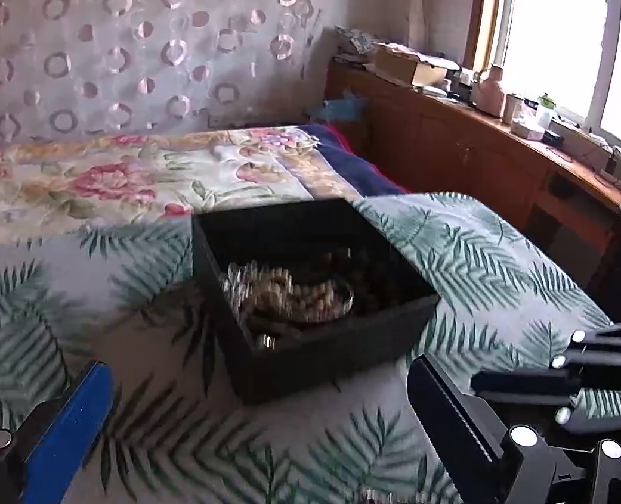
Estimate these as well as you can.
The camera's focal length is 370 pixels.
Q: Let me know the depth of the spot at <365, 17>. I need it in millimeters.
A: Looks like 2008 mm.
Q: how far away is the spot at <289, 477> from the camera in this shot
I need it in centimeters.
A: 16.6 cm, roughly.
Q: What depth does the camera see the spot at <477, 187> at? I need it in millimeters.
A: That's 1419 mm.
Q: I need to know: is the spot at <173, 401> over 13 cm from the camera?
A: Yep.
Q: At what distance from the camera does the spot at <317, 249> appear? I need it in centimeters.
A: 30.2 cm or so.
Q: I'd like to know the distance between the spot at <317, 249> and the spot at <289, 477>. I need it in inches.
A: That's roughly 7.2 in.
